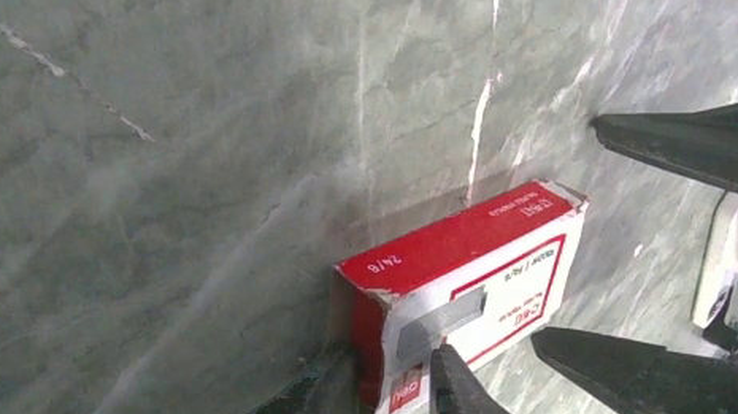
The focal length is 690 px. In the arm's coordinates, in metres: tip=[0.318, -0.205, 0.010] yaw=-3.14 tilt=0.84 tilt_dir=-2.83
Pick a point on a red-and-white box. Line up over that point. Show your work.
Red-and-white box: at (461, 286)
Spot straight below the gripper: (390, 350)
Gap right in the picture ≈ 0.015 m
Gap up in the picture ≈ 0.013 m
Picture right, in the arm's axes = (cos(yaw), sin(yaw)) = (cos(-3.14), sin(-3.14)) = (-1.000, -0.002)
Picture up, in the arm's axes = (-sin(yaw), cos(yaw)) = (0.002, -1.000)
Move = gap right × picture right + gap up × picture up = 0.015 × (-1.000, -0.002) + 0.013 × (0.002, -1.000) = (-0.015, -0.013) m
Target = tip + move = (0.318, -0.205) + (-0.015, -0.013) = (0.303, -0.218) m
Length of the move = √((-0.015)² + (-0.013)²) = 0.01985 m
Lined up before the move (within 0.02 m)? 0.01985 < 0.02, so yes
